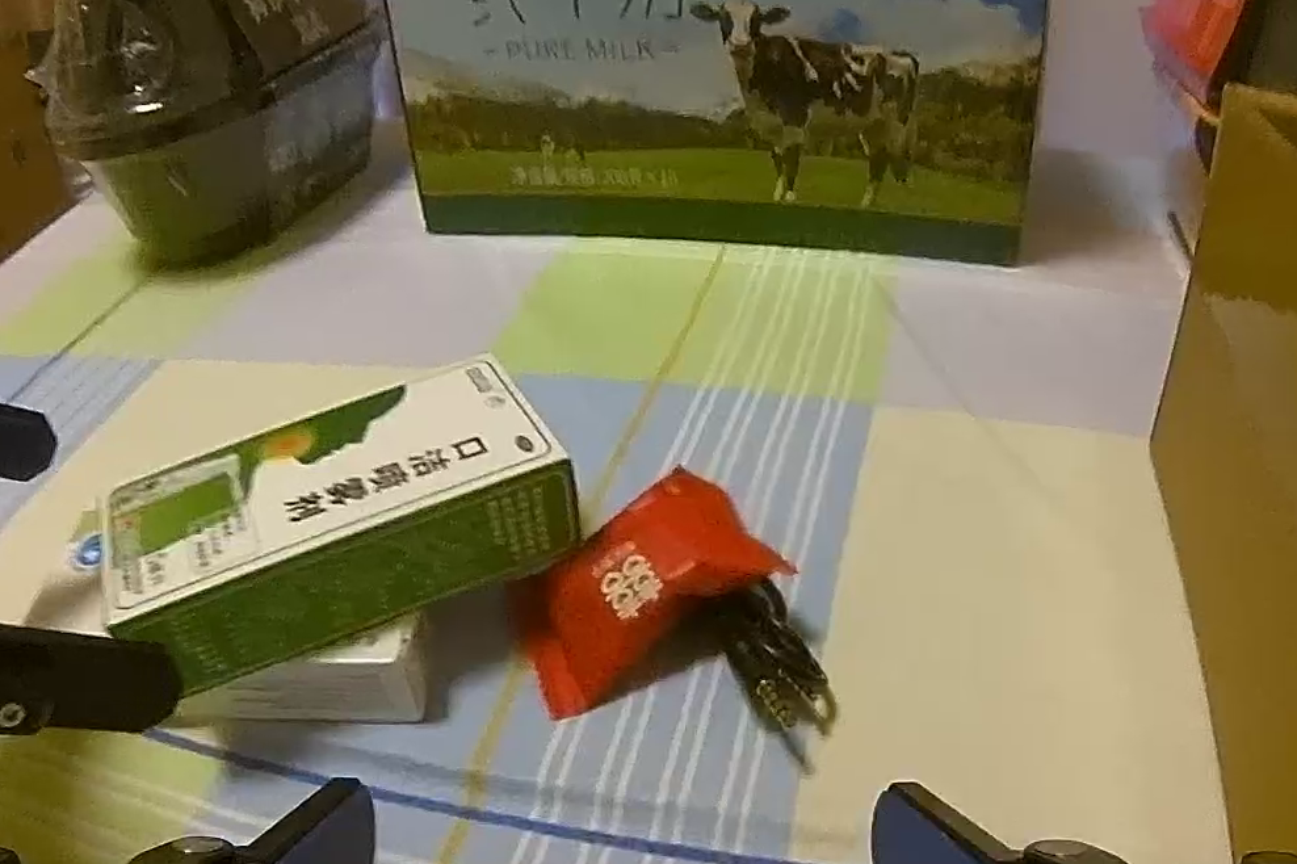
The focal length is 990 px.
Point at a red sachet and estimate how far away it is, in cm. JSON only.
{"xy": [679, 545], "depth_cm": 23.9}
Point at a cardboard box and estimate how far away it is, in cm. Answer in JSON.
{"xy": [687, 12], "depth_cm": 34.6}
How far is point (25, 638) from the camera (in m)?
0.15
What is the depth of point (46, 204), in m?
1.14
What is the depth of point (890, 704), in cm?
23.6
